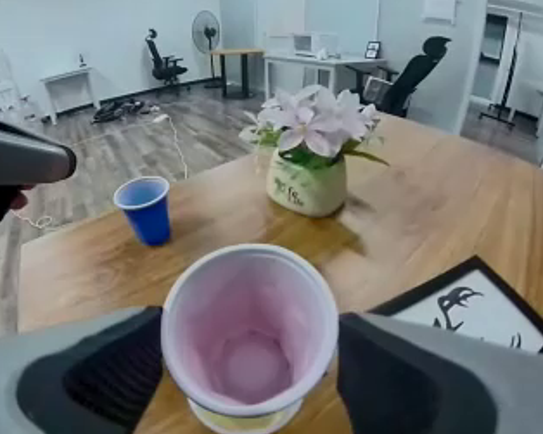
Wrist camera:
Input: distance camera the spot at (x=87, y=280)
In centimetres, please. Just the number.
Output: 29.0
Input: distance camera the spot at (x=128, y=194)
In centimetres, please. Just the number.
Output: 33.0
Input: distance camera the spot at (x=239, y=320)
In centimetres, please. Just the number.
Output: 11.9
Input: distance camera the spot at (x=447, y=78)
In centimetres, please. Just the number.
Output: 221.7
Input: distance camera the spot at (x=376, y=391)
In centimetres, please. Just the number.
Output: 6.8
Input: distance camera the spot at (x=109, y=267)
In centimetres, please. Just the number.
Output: 31.2
